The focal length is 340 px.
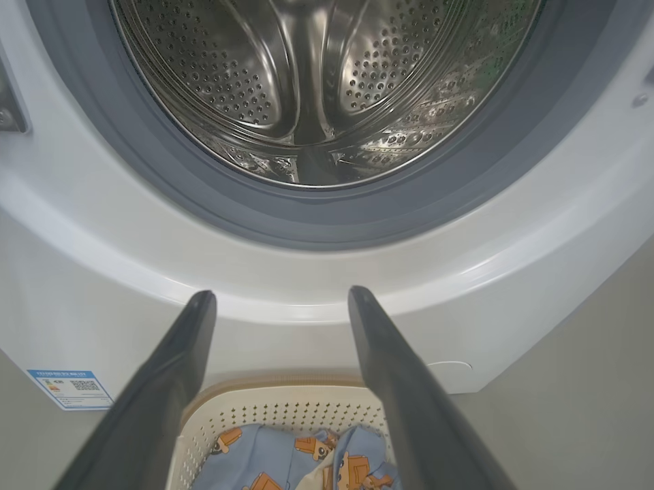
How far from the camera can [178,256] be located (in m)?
0.256

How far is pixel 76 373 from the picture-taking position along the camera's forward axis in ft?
1.092

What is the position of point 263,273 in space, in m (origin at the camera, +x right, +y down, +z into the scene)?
(-0.055, 0.025, 0.289)

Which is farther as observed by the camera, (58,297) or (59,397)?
(59,397)

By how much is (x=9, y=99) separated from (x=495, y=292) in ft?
1.253

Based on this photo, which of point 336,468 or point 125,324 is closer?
point 125,324

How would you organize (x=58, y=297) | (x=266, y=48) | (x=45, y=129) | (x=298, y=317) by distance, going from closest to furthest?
(x=45, y=129)
(x=58, y=297)
(x=298, y=317)
(x=266, y=48)

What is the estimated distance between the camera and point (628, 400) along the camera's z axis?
0.560 metres

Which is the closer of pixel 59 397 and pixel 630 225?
pixel 630 225

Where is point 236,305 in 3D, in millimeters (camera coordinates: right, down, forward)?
(-82, 54, 300)

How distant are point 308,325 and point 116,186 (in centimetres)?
20.2

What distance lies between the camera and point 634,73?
8.29 inches

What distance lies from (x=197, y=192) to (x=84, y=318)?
0.159 m

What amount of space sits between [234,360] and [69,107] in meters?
0.271

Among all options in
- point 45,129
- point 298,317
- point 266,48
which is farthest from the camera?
point 266,48

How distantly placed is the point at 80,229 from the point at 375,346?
22.9 cm

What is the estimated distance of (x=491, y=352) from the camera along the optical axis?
0.424m

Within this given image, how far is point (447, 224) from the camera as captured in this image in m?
0.284

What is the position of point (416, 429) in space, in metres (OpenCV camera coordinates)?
(0.017, 0.037, 0.069)

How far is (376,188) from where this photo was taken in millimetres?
299

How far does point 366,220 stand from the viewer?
0.275m

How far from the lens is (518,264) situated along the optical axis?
305mm

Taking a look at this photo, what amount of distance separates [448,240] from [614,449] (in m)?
0.465
